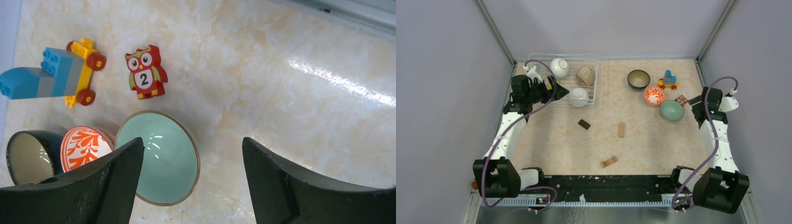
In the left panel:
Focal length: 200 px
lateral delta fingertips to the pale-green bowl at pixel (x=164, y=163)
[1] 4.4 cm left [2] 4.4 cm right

[1] 4.4 cm left

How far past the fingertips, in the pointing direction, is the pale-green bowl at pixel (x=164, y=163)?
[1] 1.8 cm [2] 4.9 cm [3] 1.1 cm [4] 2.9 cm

[2] 4.9 cm

